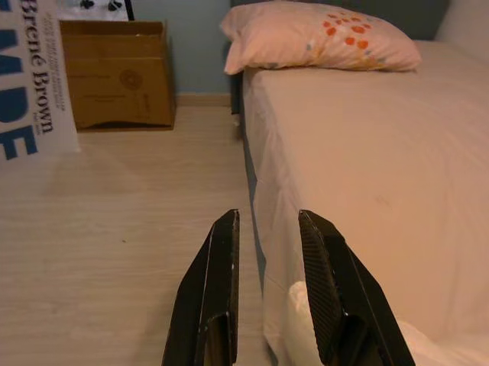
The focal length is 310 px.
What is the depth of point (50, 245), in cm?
94.3
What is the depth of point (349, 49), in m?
0.936
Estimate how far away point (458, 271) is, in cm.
42.6
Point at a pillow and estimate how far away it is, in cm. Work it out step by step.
Pixel: (321, 34)
Edge pixels: (229, 38), (406, 35)
Size in pixels = sqrt((406 - 229)^2 + (38 - 35)^2) = 177 px
Actual size ≈ 56.6 cm
Distance from the camera = focal length * actual size / size in pixels = 310 * 56.6 / 177 = 99.1 cm
